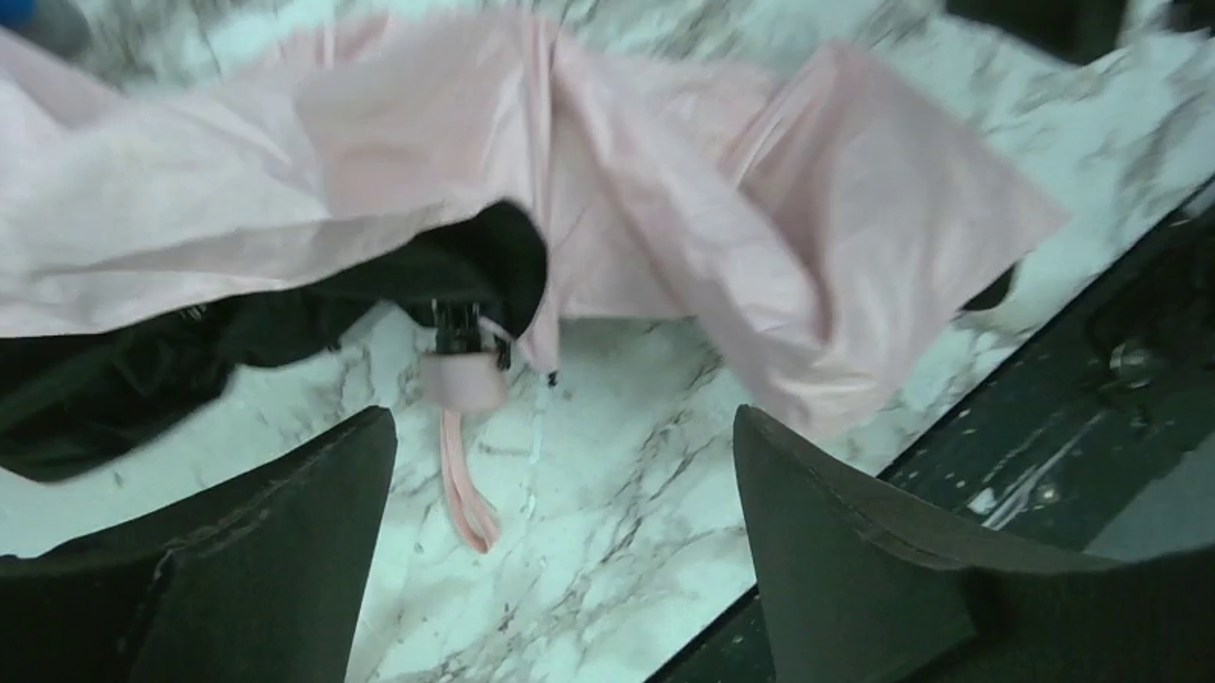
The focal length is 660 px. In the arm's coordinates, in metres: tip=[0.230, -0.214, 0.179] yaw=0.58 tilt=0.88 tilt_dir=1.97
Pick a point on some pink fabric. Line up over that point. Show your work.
Pink fabric: at (747, 238)
Spot straight below the gripper: (506, 376)
Gap right in the picture ≈ 0.079 m
Gap up in the picture ≈ 0.052 m
Picture right, in the arm's axes = (cos(yaw), sin(yaw)) = (cos(0.58), sin(0.58)) = (0.836, 0.548)
Picture up, in the arm's axes = (-sin(yaw), cos(yaw)) = (-0.548, 0.836)
Move = gap right × picture right + gap up × picture up = 0.079 × (0.836, 0.548) + 0.052 × (-0.548, 0.836) = (0.038, 0.087) m
Goal = tip + move = (0.230, -0.214) + (0.038, 0.087) = (0.268, -0.127) m
Length of the move = √(0.038² + 0.087²) = 0.095 m
Lined up to begin with (within 0.02 m)? 0.095 ≥ 0.02, so no
